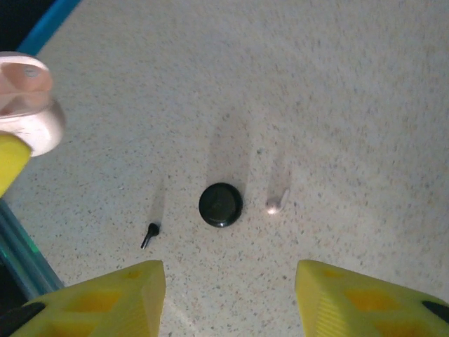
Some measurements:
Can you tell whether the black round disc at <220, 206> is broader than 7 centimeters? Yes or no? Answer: no
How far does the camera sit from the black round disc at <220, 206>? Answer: 11.5 inches
